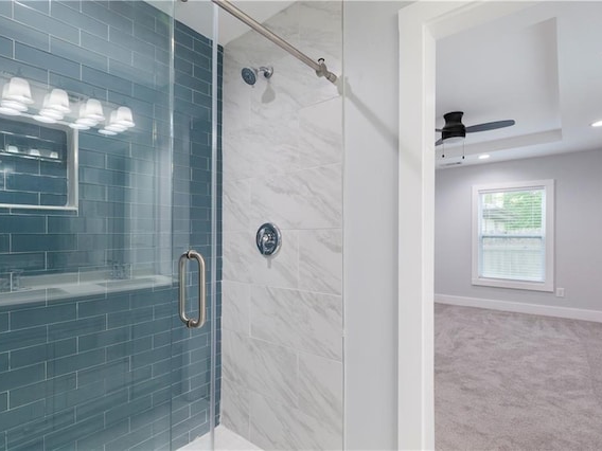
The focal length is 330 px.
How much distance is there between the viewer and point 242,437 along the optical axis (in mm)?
2076

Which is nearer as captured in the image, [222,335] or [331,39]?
[331,39]

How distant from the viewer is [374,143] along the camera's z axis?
1518 mm

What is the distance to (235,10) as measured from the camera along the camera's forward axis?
1289 mm

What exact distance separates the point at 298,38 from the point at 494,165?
17.0ft

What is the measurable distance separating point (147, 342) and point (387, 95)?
1.78 m

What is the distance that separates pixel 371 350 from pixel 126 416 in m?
1.35

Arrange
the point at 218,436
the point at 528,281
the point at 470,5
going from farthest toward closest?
the point at 528,281
the point at 218,436
the point at 470,5

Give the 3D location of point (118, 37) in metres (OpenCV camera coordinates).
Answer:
(-0.98, -1.01, 1.72)

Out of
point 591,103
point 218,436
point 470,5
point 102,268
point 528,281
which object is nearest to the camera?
point 470,5

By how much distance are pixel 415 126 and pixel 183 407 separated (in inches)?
79.9

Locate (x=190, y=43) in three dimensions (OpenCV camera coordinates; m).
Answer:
(-0.72, -1.17, 2.08)

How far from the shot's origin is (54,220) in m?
1.48

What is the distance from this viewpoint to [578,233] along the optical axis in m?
5.12

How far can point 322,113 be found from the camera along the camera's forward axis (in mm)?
1720

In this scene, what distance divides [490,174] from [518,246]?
1.31 meters

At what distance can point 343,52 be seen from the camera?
1639 millimetres

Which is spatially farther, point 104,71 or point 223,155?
point 223,155

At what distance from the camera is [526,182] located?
217 inches

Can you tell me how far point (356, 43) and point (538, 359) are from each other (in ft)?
12.2

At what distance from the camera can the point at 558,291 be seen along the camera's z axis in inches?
207

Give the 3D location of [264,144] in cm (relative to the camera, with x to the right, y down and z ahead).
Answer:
(-23, -50, 199)

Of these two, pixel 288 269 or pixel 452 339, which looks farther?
pixel 452 339
